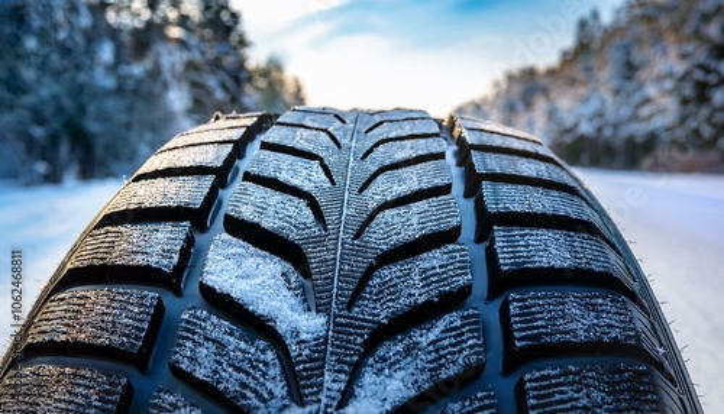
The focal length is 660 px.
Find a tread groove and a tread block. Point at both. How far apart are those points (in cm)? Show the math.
Tread groove: at (401, 203), depth ≈ 24.5 cm
Tread block: at (575, 326), depth ≈ 19.7 cm
Offset across the image ≈ 6.1 cm
Depth offset = 24.5 - 19.7 = 4.8 cm
Straight-line distance = √(offset across the image² + depth offset²) = √(6.1² + 4.8²) = 7.8 cm
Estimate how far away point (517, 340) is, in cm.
19.0
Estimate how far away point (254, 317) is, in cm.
19.8
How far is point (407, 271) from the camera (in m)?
0.21
